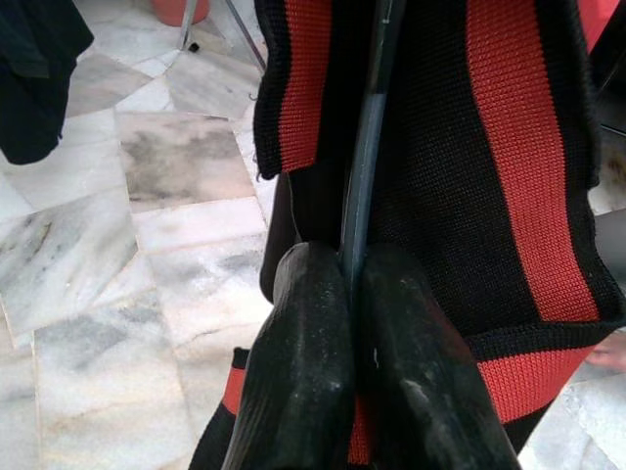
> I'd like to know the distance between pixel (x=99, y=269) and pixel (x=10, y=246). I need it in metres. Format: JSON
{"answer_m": 0.238}
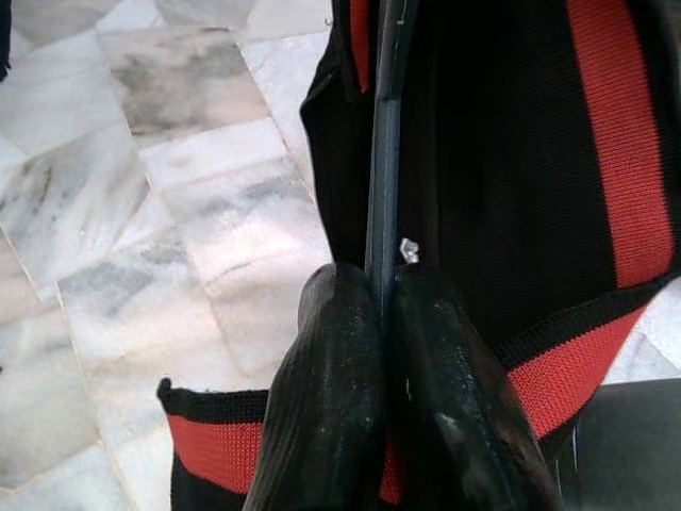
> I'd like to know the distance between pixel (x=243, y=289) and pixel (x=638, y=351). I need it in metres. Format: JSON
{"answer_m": 0.771}
